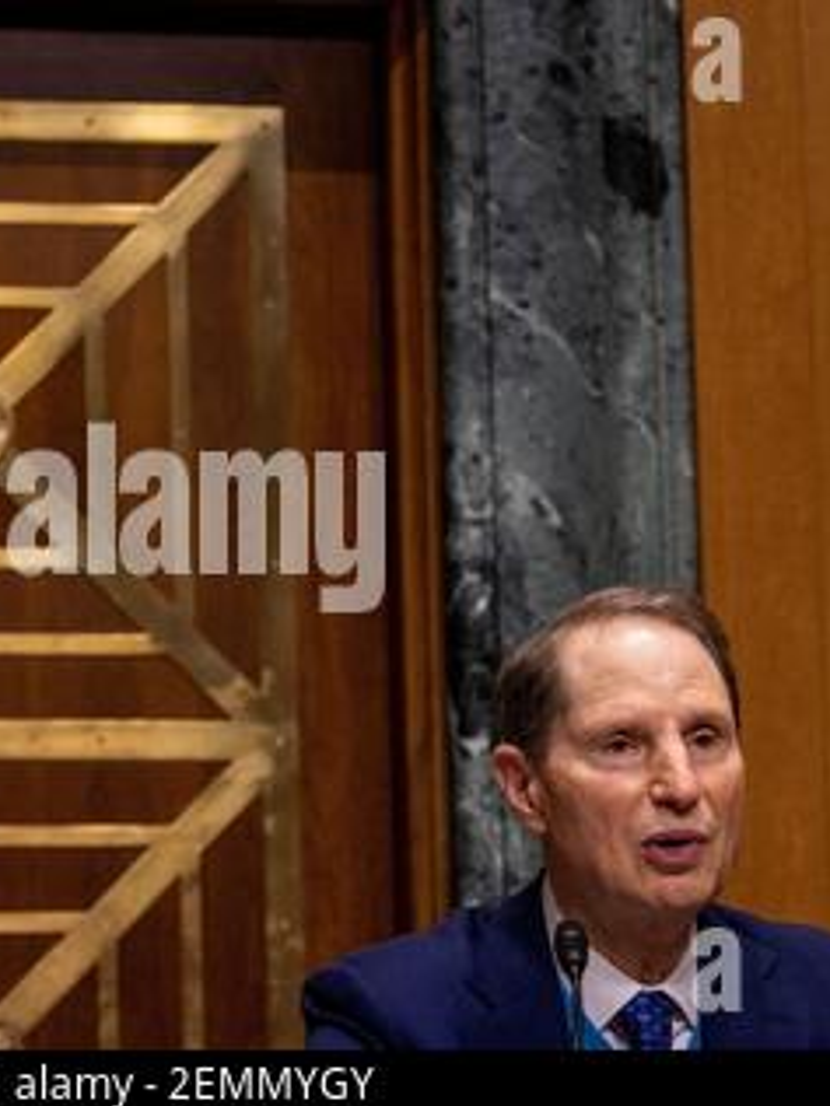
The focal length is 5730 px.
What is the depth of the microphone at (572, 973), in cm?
425.4
